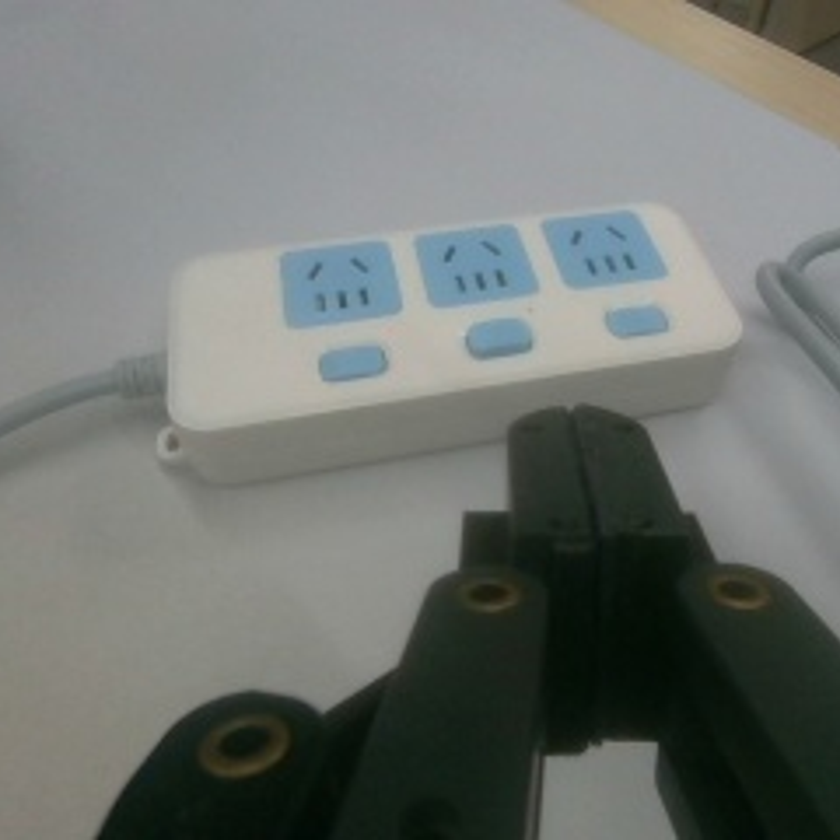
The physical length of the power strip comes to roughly 165 mm.
